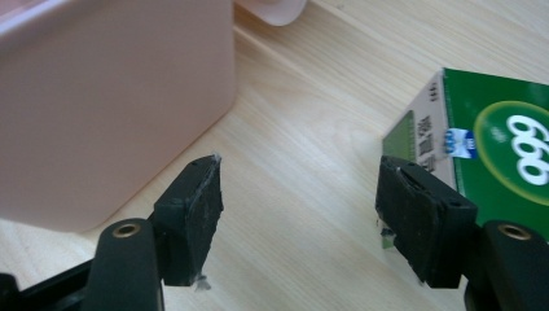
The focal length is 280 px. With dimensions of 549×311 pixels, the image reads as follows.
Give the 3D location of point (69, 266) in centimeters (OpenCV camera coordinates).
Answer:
(-12.0, 6.5, 16.3)

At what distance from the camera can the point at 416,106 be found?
16.8 centimetres

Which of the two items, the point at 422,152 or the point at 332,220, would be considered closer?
the point at 422,152

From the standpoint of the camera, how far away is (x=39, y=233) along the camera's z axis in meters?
0.17

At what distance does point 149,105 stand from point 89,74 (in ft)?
0.12

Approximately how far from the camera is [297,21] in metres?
0.26

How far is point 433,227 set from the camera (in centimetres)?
7.0

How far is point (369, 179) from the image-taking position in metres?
0.20

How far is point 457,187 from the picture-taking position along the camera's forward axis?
0.12 metres

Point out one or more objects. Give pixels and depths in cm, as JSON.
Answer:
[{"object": "pink box", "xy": [109, 97], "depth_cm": 11.9}, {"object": "green carton", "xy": [505, 141], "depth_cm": 13.0}]

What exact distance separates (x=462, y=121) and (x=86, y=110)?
16.8cm

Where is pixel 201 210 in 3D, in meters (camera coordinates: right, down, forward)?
(-0.020, 0.015, 0.079)

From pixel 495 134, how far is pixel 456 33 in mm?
193

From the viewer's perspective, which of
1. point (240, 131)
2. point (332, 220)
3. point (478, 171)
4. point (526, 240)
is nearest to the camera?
point (526, 240)

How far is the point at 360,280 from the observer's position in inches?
6.78

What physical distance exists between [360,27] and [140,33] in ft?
0.71

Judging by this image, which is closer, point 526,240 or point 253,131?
point 526,240

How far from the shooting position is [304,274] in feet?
0.56
